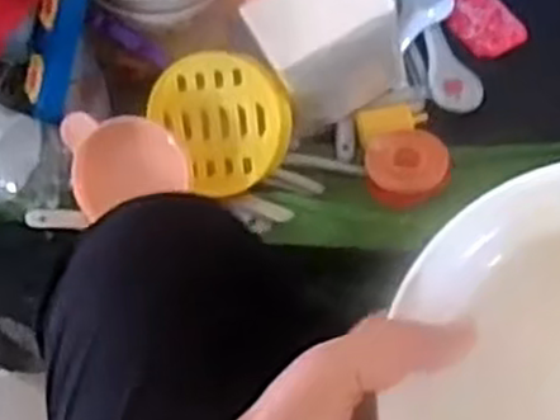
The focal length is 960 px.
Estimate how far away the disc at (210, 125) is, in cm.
67.2
